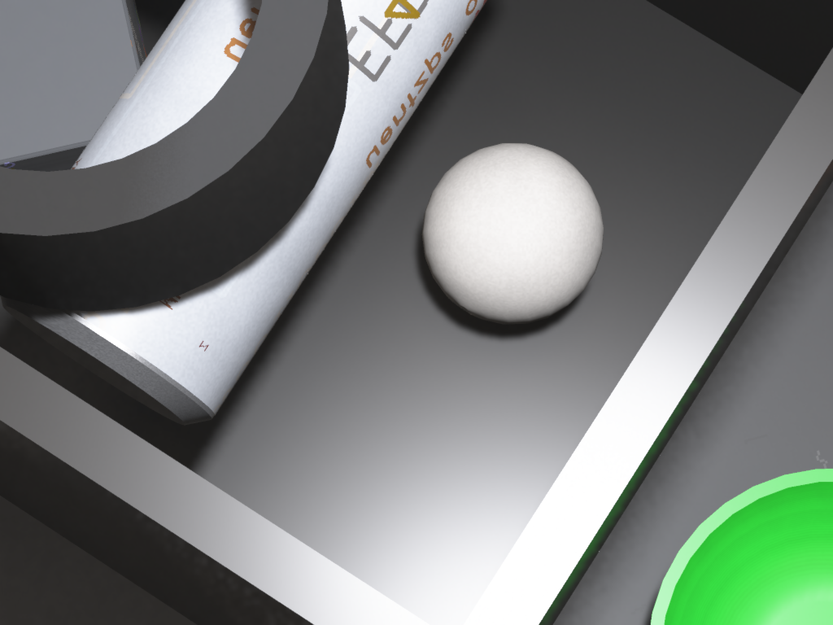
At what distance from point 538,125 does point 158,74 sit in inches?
5.38

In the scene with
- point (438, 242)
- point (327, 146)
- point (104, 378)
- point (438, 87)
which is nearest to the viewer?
point (327, 146)

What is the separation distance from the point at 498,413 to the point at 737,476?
0.060 metres

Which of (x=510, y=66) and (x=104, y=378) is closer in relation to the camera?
(x=104, y=378)

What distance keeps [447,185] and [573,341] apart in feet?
0.178

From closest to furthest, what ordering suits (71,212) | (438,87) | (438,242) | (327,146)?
(71,212), (327,146), (438,242), (438,87)

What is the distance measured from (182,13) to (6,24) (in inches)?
2.04

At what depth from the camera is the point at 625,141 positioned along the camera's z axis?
1.993 ft

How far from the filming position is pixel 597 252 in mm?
573

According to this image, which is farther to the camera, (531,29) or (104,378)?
(531,29)

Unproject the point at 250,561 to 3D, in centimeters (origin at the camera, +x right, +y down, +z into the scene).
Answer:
(-2.5, 3.7, 36.5)

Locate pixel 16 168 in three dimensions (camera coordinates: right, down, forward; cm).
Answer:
(-8.7, -3.2, 53.7)

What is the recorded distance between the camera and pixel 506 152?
569 millimetres

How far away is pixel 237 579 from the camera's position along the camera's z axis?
1.221 feet

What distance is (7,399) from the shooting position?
1.217 feet

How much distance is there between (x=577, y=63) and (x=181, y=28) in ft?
0.460

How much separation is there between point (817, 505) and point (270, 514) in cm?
12.9

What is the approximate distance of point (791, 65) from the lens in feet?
1.962

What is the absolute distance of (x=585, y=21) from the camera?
24.20 inches

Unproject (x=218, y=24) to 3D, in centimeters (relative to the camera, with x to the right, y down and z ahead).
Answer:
(-4.0, -5.8, 49.7)

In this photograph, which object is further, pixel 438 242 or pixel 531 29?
pixel 531 29

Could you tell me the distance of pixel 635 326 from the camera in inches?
23.49

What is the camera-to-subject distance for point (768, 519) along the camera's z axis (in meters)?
0.572
